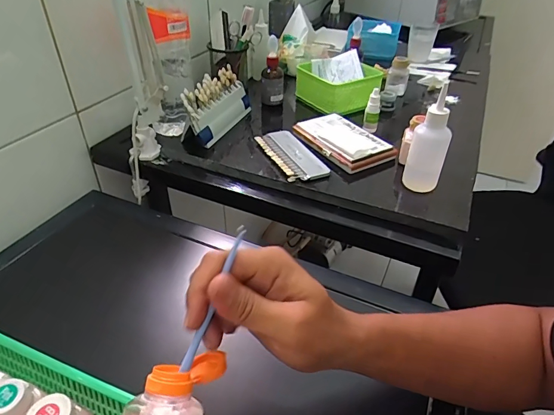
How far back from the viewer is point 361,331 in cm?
30.3

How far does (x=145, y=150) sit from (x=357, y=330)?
1.548 ft

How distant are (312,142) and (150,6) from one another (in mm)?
328

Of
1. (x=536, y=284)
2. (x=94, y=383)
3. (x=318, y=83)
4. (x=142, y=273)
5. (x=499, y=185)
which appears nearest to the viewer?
(x=94, y=383)

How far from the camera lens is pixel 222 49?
81.1 centimetres

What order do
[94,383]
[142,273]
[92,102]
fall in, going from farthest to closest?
[92,102] → [142,273] → [94,383]

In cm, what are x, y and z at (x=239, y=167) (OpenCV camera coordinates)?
(-5.7, -6.1, 59.9)

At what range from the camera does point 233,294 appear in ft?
0.841

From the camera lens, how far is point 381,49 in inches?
40.50

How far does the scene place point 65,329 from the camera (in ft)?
1.746

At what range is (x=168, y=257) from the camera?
1.853 ft

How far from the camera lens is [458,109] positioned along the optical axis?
0.839m

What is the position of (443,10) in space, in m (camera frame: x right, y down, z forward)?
(0.535, -0.633, 1.258)

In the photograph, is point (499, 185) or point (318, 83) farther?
point (499, 185)

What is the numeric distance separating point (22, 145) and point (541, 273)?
108.9 cm

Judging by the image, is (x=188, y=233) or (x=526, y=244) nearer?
(x=188, y=233)

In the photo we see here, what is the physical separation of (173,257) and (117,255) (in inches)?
3.18

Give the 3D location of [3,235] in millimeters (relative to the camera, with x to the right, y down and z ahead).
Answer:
(-396, 40, 567)

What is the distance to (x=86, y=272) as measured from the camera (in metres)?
0.552

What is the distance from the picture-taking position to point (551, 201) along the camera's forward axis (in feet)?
3.719

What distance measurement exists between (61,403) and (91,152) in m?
0.478

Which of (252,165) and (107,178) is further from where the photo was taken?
(107,178)

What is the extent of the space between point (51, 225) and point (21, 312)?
12.8cm
